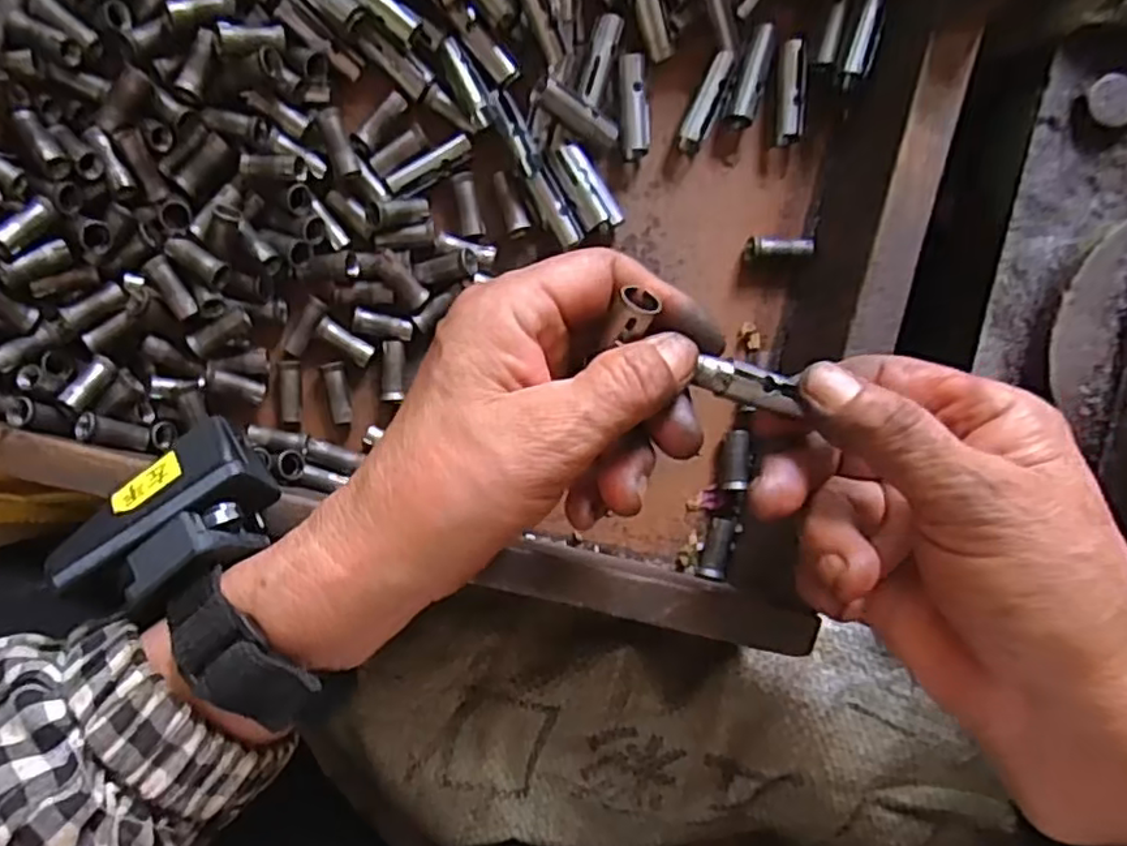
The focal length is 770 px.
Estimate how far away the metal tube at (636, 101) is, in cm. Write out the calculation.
Edge pixels: (631, 52), (637, 164)
Physical span ~ 4.5 cm
Span in the image = sqrt((637 - 631)**2 + (164 - 52)**2) = 112 px
Distance from the camera = focal length * physical span / span in the image = 770 * 4.5 / 112 = 30.9 cm
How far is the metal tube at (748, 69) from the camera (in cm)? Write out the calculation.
Edge pixels: (769, 22), (734, 128)
Physical span ~ 4.5 cm
Span in the image = sqrt((769 - 734)**2 + (128 - 22)**2) = 112 px
Distance from the camera = focal length * physical span / span in the image = 770 * 4.5 / 112 = 30.9 cm
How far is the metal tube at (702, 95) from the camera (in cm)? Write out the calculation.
Edge pixels: (728, 48), (683, 153)
Physical span ~ 4.5 cm
Span in the image = sqrt((728 - 683)**2 + (153 - 48)**2) = 114 px
Distance from the camera = focal length * physical span / span in the image = 770 * 4.5 / 114 = 30.4 cm
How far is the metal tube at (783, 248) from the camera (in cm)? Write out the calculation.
Edge pixels: (743, 250), (815, 250)
Physical span ~ 2.9 cm
Span in the image = 815 - 743 = 72 px
Distance from the camera = focal length * physical span / span in the image = 770 * 2.9 / 72 = 31.0 cm
